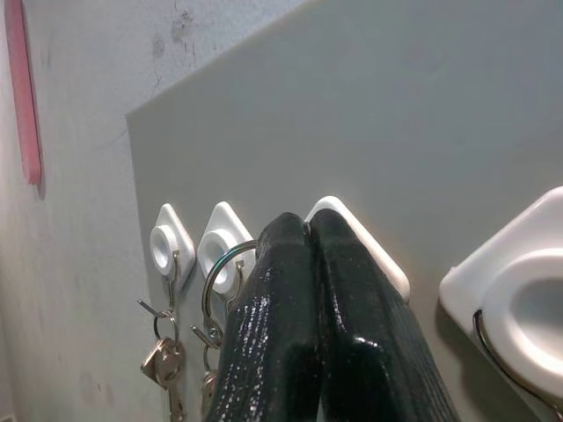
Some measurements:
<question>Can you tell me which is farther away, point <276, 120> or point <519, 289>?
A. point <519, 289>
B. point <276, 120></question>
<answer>B. point <276, 120></answer>
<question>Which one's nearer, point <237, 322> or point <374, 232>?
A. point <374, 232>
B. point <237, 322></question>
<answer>B. point <237, 322></answer>
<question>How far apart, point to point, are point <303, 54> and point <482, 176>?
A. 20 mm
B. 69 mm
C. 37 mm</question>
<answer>B. 69 mm</answer>
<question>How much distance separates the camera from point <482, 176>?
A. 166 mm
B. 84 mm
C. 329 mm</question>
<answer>B. 84 mm</answer>
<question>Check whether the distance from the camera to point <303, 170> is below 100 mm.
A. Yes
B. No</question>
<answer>B. No</answer>
